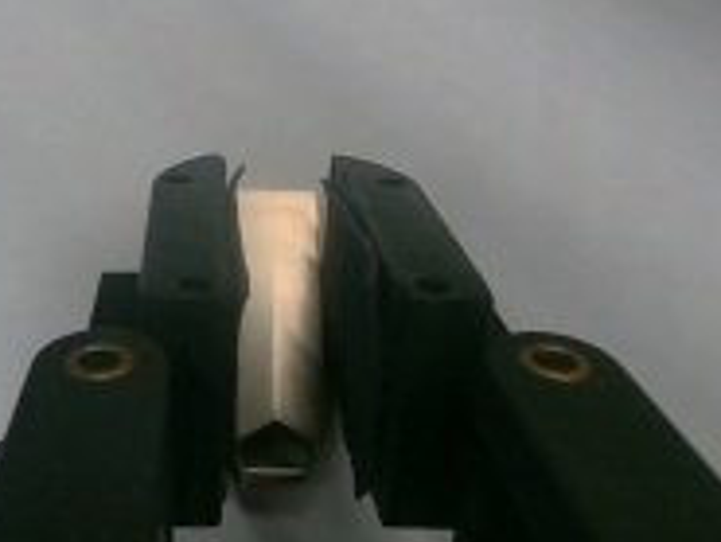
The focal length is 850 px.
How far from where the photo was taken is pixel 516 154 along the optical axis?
125 millimetres

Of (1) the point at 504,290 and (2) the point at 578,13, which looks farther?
(2) the point at 578,13

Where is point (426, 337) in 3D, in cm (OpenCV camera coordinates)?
(0.5, 0.5, 7.4)

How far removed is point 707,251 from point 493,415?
0.208 ft

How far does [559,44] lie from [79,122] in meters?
0.074

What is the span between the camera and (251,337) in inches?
3.61

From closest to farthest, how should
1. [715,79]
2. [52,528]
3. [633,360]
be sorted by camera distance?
[52,528]
[633,360]
[715,79]

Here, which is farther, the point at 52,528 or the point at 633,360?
the point at 633,360

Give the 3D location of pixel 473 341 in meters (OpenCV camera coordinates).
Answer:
(0.009, 0.006, 0.075)

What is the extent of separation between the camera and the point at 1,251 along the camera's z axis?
109mm

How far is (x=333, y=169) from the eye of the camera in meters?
0.102

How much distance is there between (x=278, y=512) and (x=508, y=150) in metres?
0.061

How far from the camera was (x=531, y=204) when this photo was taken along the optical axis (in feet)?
0.398

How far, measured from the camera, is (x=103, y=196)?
11.4 centimetres

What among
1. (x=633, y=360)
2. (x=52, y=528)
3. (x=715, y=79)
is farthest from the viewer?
(x=715, y=79)

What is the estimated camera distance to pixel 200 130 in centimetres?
12.1

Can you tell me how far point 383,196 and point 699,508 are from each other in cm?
4.4

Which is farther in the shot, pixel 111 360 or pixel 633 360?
pixel 633 360

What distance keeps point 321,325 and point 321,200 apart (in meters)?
0.017

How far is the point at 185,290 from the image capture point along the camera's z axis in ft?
0.251

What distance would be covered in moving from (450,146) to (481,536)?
63mm

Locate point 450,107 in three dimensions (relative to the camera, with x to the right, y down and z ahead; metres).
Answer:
(0.013, -0.024, 0.127)

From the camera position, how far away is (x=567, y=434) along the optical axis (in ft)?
0.213
